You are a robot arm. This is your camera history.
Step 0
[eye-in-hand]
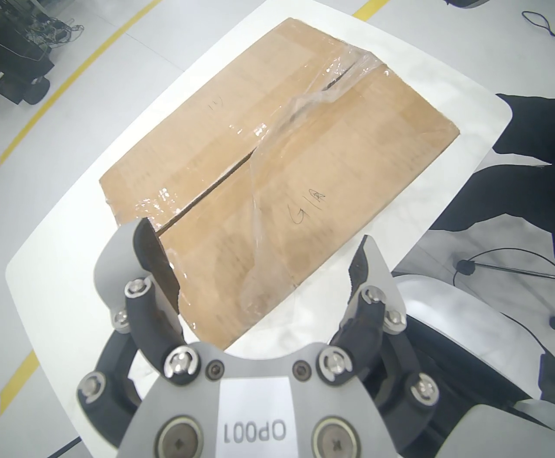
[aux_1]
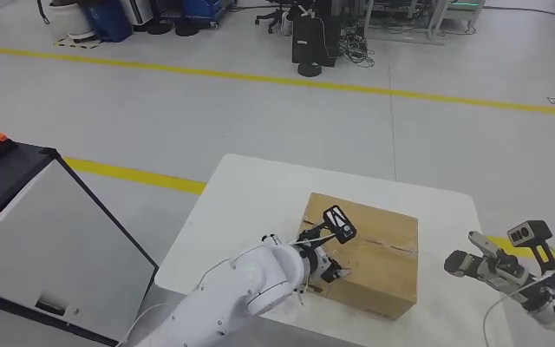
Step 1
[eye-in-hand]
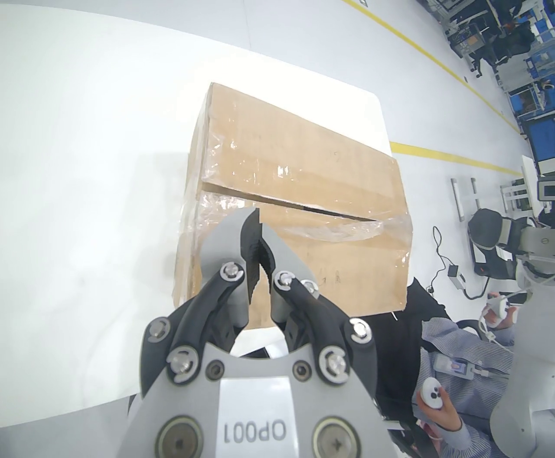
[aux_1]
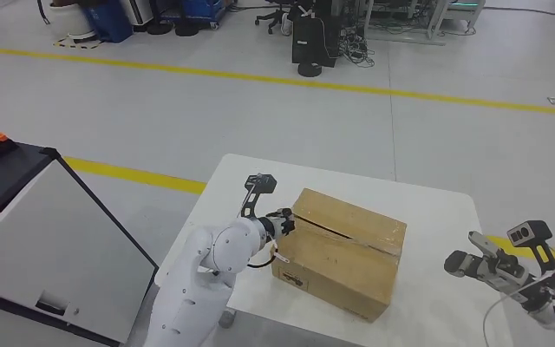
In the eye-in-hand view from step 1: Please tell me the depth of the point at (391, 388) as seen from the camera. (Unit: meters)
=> Around 0.662 m.
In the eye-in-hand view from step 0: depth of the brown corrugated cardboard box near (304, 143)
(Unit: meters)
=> It's roughly 0.198 m from the lens.
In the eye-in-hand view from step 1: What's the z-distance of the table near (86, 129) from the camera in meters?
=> Estimated at 0.280 m.
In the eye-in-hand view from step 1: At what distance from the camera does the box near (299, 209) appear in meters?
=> Somewhere near 0.220 m.
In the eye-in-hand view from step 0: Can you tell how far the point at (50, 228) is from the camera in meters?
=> It's about 0.433 m away.
